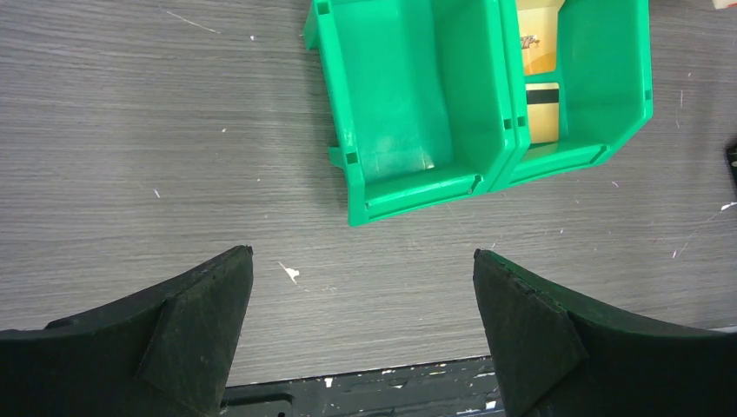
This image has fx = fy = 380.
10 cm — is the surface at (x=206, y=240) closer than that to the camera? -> no
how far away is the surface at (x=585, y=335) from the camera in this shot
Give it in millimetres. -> 74
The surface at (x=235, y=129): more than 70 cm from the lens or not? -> no
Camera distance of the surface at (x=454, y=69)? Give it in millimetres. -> 298
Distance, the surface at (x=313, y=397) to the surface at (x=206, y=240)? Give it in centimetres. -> 17.3
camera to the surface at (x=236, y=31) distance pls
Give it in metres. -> 0.279
